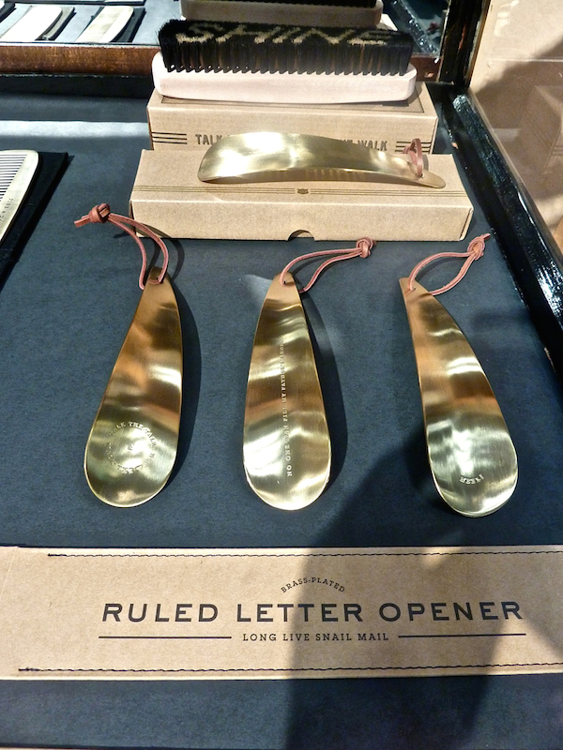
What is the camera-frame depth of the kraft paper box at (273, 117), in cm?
45.5
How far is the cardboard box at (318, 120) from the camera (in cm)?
45.5
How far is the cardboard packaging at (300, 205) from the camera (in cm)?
40.7
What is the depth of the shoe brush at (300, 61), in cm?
42.7
